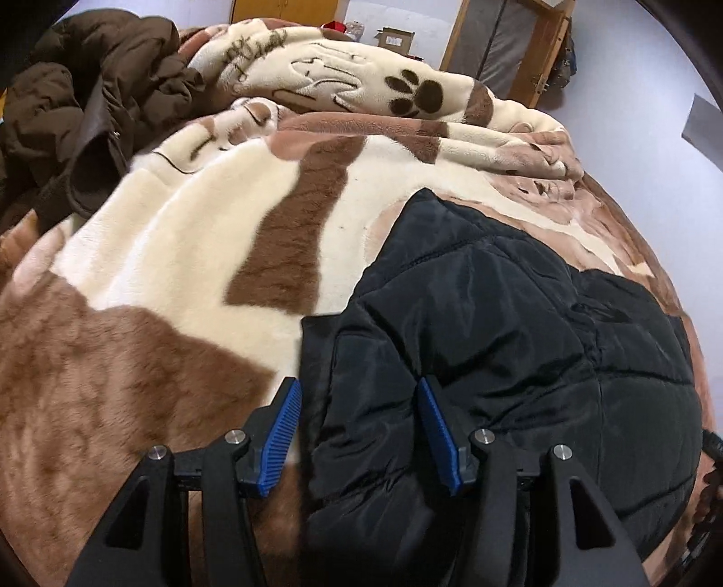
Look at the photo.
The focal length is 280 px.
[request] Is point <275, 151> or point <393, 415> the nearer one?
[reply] point <393, 415>
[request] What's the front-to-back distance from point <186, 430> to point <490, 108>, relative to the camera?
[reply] approx. 13.2 in
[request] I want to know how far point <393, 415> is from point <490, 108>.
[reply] approx. 26.9 in
